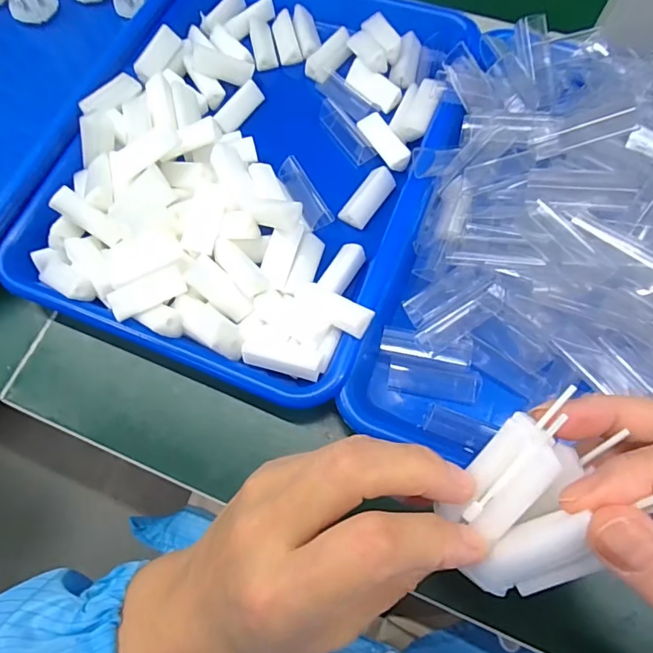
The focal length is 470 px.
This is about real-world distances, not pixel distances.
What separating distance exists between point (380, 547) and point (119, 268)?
0.755 ft

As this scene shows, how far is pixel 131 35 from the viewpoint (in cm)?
36.5

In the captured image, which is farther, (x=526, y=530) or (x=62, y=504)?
(x=62, y=504)

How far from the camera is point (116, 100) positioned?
0.334 meters

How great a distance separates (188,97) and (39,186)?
124 mm

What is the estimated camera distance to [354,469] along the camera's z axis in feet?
0.504

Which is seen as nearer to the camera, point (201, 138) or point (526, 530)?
point (526, 530)

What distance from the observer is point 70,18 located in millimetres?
409

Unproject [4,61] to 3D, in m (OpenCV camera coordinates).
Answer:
(-0.285, -0.235, 0.406)

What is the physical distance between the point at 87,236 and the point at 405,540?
28.0 cm

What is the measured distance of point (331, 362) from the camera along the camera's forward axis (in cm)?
27.9

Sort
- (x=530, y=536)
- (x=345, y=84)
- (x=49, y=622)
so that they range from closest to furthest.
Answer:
(x=530, y=536) → (x=49, y=622) → (x=345, y=84)

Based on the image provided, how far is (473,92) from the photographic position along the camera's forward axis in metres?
0.328

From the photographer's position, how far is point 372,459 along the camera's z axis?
0.511 feet

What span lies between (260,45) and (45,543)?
1.190m

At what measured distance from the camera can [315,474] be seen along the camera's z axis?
0.159 meters

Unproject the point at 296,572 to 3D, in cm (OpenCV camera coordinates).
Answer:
(-0.9, 7.7, 15.1)

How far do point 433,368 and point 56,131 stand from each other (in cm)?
30.8

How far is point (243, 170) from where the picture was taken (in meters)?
0.319

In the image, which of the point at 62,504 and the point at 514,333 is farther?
the point at 62,504

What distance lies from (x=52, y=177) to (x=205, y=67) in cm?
14.3

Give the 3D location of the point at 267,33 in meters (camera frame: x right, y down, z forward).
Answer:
(-0.049, -0.245, 0.389)

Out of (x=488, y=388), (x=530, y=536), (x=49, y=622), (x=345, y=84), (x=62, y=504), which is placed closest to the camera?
(x=530, y=536)
